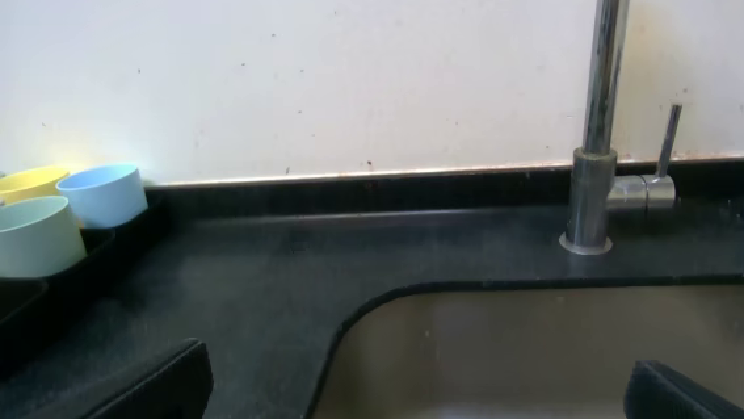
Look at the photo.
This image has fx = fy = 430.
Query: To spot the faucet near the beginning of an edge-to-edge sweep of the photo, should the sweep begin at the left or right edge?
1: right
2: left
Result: 1
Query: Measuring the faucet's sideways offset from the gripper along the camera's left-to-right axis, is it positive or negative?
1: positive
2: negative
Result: 1
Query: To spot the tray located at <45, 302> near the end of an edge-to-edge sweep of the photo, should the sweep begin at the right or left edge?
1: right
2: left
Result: 1
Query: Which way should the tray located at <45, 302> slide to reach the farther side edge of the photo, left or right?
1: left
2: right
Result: 2
